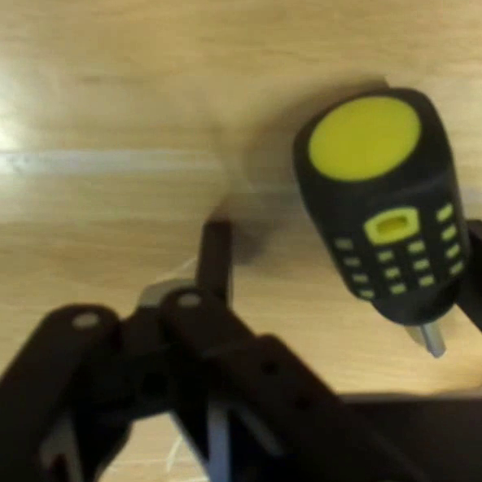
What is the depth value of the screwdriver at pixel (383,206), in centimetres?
Somewhere near 12.4 cm.
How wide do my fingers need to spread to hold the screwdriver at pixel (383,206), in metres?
It measures about 0.031 m.
